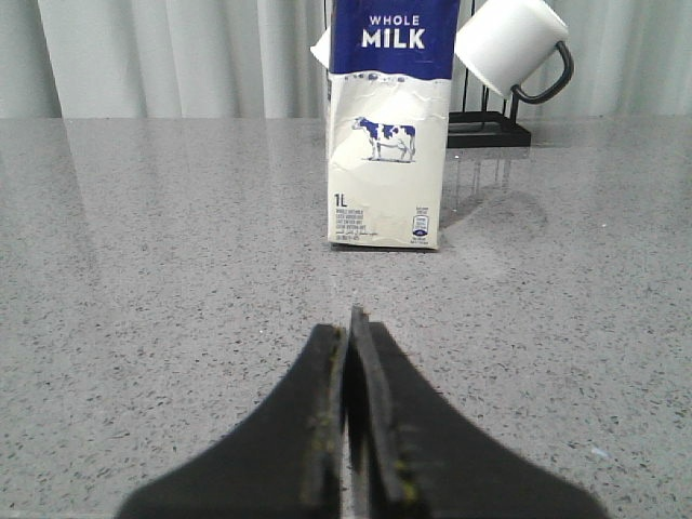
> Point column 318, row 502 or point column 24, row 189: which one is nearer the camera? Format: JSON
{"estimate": "point column 318, row 502"}
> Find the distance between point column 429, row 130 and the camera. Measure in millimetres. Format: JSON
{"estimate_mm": 316}
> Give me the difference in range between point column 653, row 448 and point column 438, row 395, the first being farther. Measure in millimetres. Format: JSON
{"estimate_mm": 118}
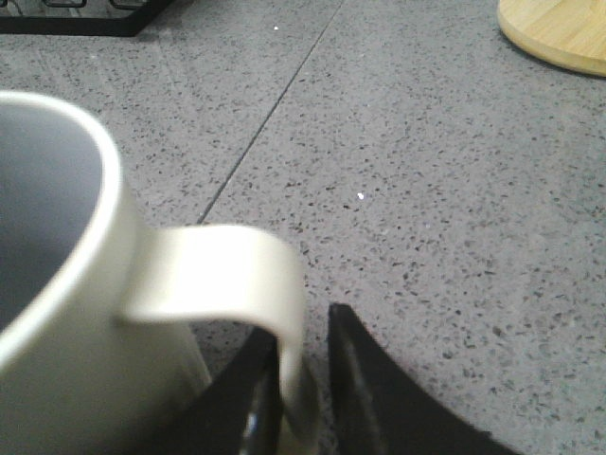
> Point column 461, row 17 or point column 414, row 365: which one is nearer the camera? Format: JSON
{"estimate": "point column 414, row 365"}
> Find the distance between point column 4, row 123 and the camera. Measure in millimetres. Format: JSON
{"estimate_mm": 84}
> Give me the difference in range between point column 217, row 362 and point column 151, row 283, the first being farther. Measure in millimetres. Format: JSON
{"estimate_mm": 85}
